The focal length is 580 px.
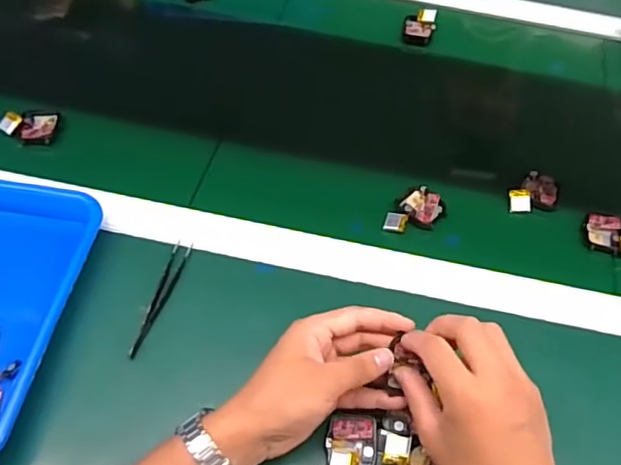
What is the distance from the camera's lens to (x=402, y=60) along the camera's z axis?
106.6 centimetres

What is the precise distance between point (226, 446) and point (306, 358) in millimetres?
78

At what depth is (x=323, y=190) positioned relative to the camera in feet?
2.886

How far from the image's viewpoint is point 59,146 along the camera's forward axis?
63.0 centimetres

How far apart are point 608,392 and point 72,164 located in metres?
0.566

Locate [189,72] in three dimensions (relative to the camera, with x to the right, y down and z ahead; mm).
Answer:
(-241, -322, 1248)

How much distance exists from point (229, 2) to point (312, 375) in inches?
21.85

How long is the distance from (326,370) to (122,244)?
23.9 centimetres

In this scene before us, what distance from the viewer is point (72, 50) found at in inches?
47.39

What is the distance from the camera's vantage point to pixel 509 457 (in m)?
0.337

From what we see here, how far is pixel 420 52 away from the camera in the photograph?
73.1 cm

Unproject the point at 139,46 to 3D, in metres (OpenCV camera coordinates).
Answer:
(-0.332, -0.365, 1.227)

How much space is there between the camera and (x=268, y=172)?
84.8cm

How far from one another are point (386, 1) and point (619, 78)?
0.999 feet

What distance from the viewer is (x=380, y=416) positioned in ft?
1.439

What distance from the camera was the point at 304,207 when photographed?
870mm

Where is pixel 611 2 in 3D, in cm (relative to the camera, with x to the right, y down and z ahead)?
(48.7, -36.7, 92.5)
